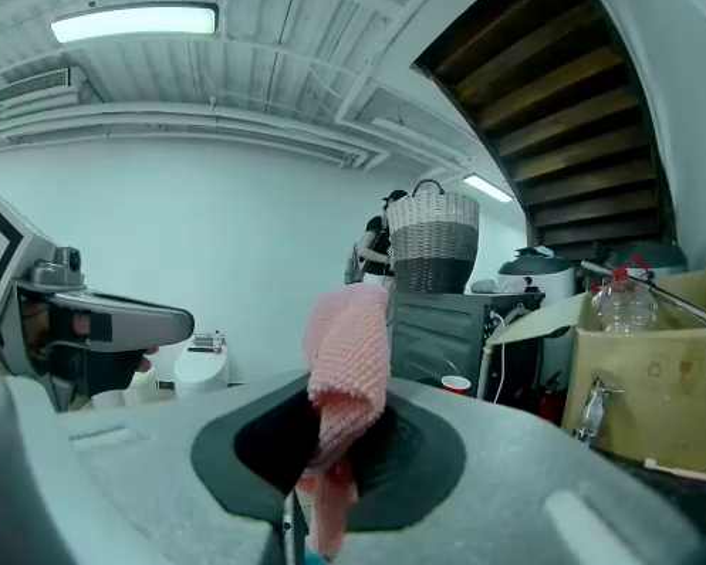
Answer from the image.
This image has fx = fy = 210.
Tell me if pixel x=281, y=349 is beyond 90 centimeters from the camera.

Yep.

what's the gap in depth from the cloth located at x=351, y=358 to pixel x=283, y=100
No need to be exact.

150 centimeters.

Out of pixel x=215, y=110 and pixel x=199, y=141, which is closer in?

Pixel x=215, y=110.

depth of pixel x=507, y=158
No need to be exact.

141 centimeters.

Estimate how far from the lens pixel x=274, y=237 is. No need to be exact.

194 centimeters.

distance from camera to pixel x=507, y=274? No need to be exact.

128 centimeters.

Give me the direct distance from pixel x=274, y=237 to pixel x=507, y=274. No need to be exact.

193 centimeters.

